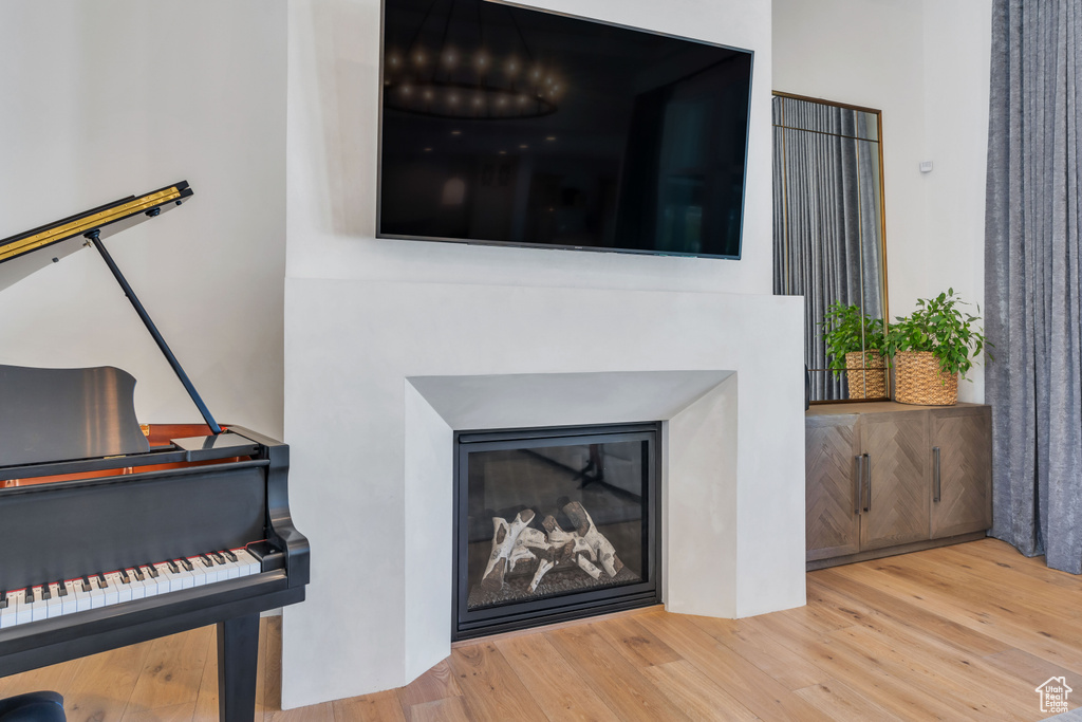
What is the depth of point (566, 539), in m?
2.422
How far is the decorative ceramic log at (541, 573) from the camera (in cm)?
237.7
